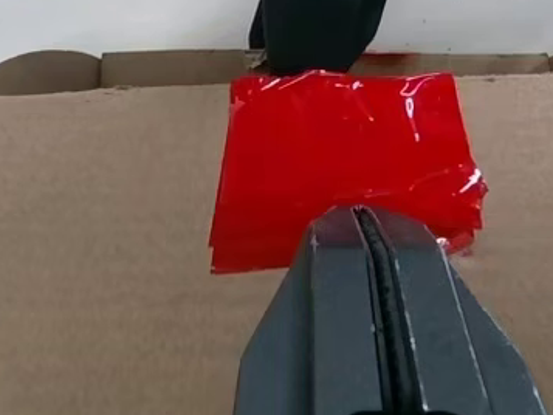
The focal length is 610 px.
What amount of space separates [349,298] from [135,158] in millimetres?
66

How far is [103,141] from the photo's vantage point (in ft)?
0.400

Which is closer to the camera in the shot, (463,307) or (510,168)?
(463,307)

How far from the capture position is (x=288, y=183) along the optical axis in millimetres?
107

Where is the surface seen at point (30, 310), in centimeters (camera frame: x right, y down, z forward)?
(-4.1, 1.7, 10.4)

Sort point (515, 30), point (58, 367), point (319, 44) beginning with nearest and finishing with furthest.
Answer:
point (58, 367) < point (319, 44) < point (515, 30)

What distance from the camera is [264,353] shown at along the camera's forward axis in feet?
0.218

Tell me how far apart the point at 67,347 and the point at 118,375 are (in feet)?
0.035

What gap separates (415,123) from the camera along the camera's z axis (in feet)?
0.359

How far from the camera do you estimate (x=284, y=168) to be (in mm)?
108

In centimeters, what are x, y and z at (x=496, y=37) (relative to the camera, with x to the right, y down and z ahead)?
(8.8, -6.8, 23.8)

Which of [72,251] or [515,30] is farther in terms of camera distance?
[515,30]

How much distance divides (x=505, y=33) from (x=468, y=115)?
0.140 metres

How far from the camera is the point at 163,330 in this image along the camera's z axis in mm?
99

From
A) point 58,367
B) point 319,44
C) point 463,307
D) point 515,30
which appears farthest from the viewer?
point 515,30

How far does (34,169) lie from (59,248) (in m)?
0.019

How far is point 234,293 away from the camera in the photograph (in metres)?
0.101

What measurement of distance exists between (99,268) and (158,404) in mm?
28

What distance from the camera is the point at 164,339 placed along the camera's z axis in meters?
0.098

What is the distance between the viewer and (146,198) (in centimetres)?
11.3

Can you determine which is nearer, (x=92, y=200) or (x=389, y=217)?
(x=389, y=217)

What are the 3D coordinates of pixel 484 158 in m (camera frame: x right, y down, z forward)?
(0.040, -0.009, 0.116)
